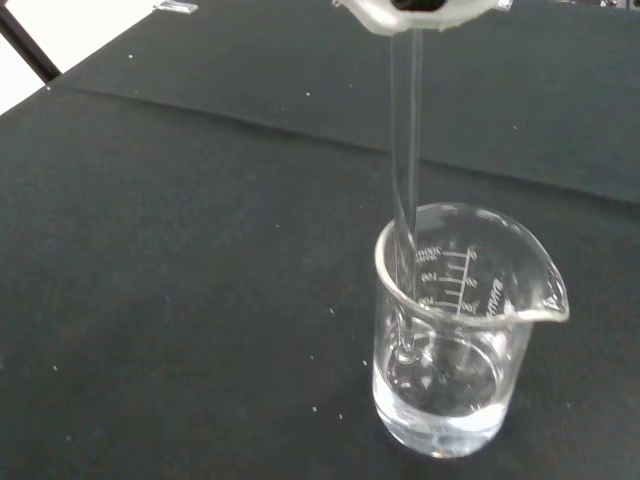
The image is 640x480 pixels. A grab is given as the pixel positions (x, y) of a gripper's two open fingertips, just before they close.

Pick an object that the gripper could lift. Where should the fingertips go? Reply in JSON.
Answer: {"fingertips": [[357, 288], [574, 331]]}

